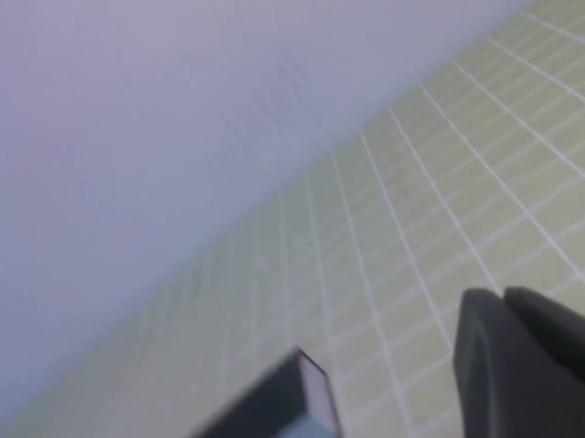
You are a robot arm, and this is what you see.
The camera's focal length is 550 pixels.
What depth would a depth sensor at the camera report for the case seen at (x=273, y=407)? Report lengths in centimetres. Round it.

40

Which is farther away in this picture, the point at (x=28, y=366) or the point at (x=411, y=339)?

point at (x=28, y=366)

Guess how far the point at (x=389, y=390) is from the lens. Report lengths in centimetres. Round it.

39

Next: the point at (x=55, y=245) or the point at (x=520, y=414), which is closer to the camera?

point at (x=520, y=414)

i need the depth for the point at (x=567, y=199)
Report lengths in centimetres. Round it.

39

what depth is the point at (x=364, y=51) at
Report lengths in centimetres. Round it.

68

